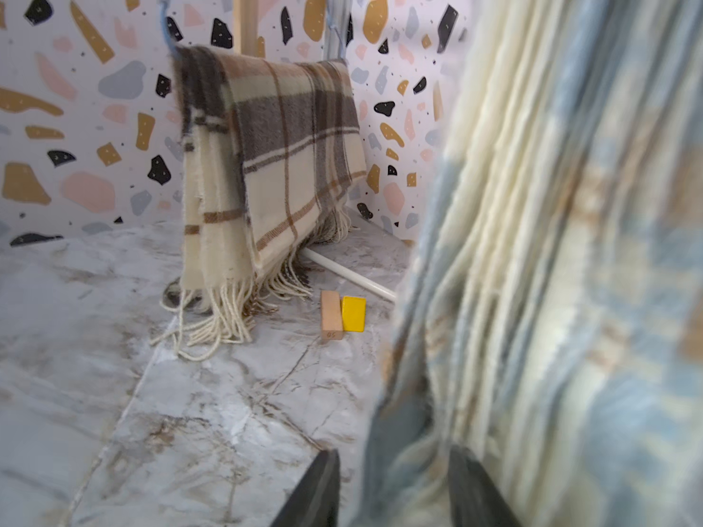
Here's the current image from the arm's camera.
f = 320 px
### Distance of the brown plaid scarf from the gripper fingertips? Round it. Use a full sentence.
The brown plaid scarf is located 30 centimetres from the end effector's fingertips.

